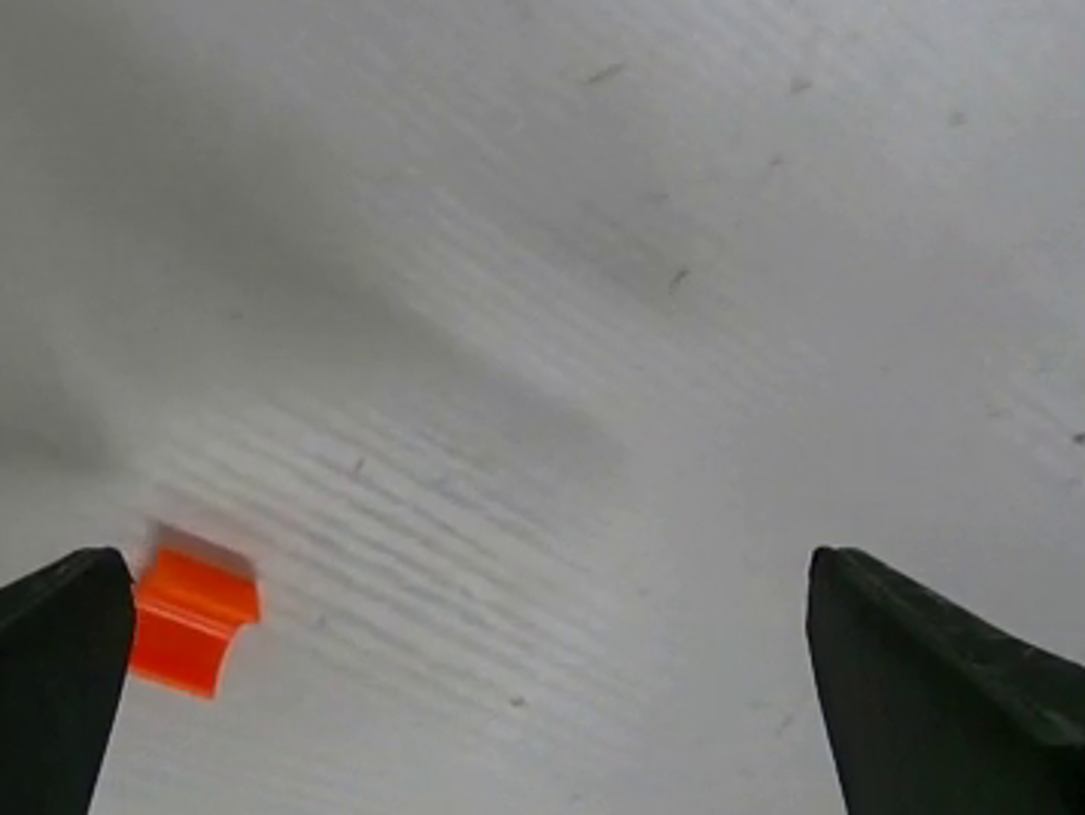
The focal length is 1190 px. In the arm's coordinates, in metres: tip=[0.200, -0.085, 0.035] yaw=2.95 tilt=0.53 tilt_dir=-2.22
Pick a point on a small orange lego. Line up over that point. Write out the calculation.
Small orange lego: at (189, 603)
Going straight down, the gripper lands at: (416, 474)
Error right in the picture: about -0.034 m
Error up in the picture: about -0.015 m
Picture right, in the arm's axes = (cos(yaw), sin(yaw)) = (cos(2.95), sin(2.95)) = (-0.982, 0.190)
Picture up, in the arm's axes = (-sin(yaw), cos(yaw)) = (-0.190, -0.982)
Move = error right * picture right + error up * picture up = -0.034 * (-0.982, 0.190) + (-0.015) * (-0.190, -0.982) = (0.036, 0.008) m
New position = tip + move = (0.200, -0.085) + (0.036, 0.008) = (0.236, -0.077) m
Distance to move = sqrt(0.036^2 + 0.008^2) = 0.037 m
Lined up before the move (within 0.02 m)? 0.037 >= 0.02, so no
